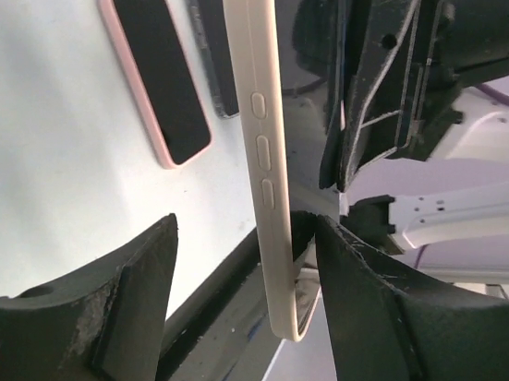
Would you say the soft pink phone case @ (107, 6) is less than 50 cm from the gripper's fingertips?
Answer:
yes
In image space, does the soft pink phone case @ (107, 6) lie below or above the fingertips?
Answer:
above
